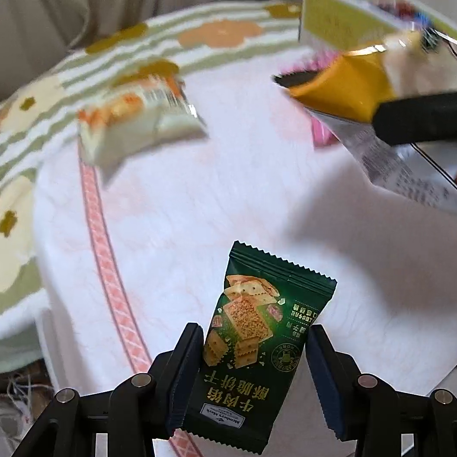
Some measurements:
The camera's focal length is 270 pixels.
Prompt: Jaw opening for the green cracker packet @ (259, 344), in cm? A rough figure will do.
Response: 4 centimetres

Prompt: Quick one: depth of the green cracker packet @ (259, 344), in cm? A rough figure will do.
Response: 11 centimetres

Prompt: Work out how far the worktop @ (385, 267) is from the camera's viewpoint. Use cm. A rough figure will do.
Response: 20 centimetres

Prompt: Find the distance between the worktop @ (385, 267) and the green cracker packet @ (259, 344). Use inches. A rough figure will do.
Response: 5 inches

